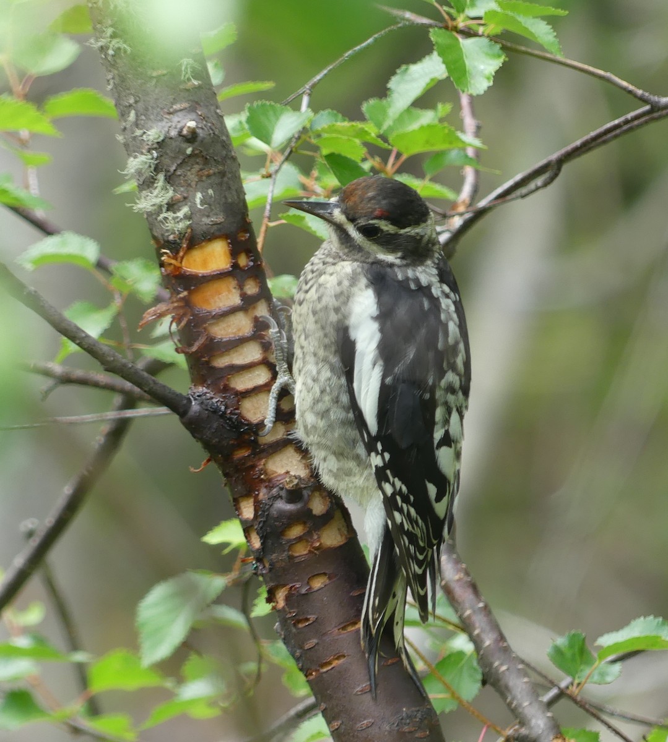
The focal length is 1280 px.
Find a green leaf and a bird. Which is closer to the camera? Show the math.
Green leaf: at (173, 612), depth ≈ 39.8 cm
Bird: at (384, 390), depth ≈ 46.1 cm
Comparison: 39.8 < 46.1
Answer: green leaf
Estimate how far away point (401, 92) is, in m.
0.406
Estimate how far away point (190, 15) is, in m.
0.213
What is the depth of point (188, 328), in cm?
41.6
